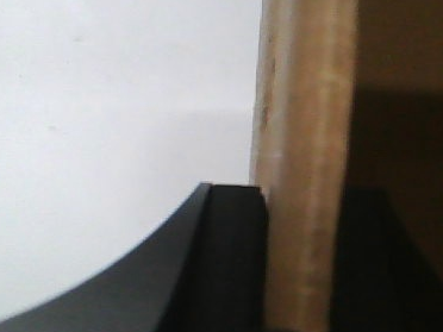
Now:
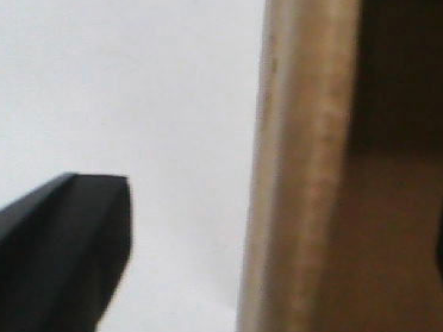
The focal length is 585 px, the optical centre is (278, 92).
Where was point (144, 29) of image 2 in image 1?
[204, 34]
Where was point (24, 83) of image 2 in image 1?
[120, 64]
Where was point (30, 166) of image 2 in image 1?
[118, 118]
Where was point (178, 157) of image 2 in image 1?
[222, 119]
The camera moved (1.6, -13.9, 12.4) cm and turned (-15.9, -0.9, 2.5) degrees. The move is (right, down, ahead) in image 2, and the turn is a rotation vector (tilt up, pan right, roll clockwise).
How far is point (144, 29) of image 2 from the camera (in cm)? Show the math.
Same point in image 1: (204, 34)
Lens distortion: small
Corrected for the turn = (204, 34) rotated by (15.9, 0.9, -2.5) degrees = (202, -135)
Parallax in y = -135 - 29 = -164 px
Pixels from centre = -135 - 92 = -227 px
Depth = (focal length * move down - pixels from centre * move ahead) / parallax = (585 * (-13.9) - (-227) * 12.4) / (-164) = (-8131.5 - (-2814.8)) / (-164) = -5316.7 / (-164) = 32.4 cm
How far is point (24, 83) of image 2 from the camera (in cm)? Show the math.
Same point in image 1: (120, 64)
Lens distortion: small
Corrected for the turn = (120, 64) rotated by (15.9, 0.9, -2.5) degrees = (117, -98)
Parallax in y = -98 - 83 = -181 px
Pixels from centre = -98 - 92 = -190 px
Depth = (focal length * move down - pixels from centre * move ahead) / parallax = (585 * (-13.9) - (-190) * 12.4) / (-181) = (-8131.5 - (-2356)) / (-181) = -5775.5 / (-181) = 31.9 cm
